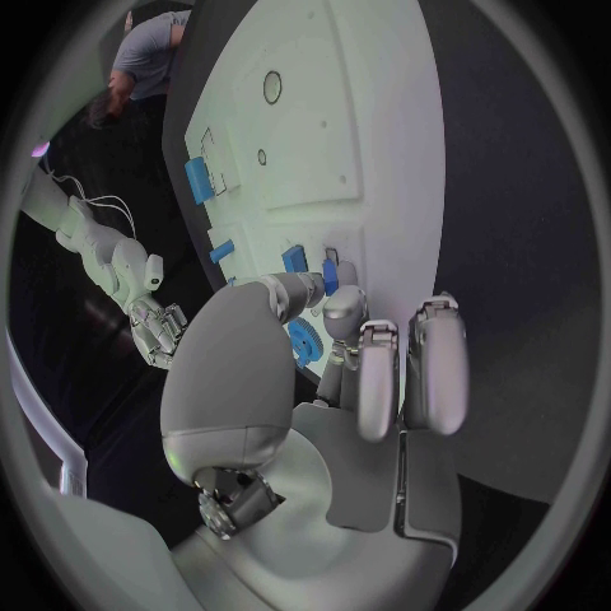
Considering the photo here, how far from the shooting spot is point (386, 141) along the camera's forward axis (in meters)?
0.075

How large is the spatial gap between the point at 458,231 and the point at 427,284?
36 mm

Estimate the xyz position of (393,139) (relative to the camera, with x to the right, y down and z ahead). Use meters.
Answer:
(0.047, -0.073, 0.072)

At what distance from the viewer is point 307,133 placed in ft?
0.315

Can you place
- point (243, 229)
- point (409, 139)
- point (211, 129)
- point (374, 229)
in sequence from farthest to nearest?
point (243, 229) → point (211, 129) → point (374, 229) → point (409, 139)

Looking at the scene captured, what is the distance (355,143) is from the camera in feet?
0.277

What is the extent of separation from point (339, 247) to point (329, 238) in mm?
10

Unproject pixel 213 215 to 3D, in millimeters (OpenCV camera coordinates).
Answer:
(-180, -137, 282)

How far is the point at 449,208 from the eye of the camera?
70 millimetres

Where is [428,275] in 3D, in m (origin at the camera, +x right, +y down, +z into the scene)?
(0.078, -0.016, 0.097)

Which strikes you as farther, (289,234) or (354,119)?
(289,234)

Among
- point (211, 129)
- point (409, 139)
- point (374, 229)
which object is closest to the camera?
point (409, 139)

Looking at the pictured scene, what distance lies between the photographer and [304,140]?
100 mm

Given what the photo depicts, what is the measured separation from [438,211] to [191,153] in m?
0.358

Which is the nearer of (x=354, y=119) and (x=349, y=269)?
(x=354, y=119)

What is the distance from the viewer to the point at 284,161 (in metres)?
0.120

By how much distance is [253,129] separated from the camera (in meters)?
0.122

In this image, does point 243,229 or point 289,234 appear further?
point 243,229

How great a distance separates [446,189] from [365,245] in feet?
0.206

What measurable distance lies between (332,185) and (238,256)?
7.98 inches

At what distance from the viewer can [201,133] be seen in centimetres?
17.3

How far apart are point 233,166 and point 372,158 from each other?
16.1 centimetres

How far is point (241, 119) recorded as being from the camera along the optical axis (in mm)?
125
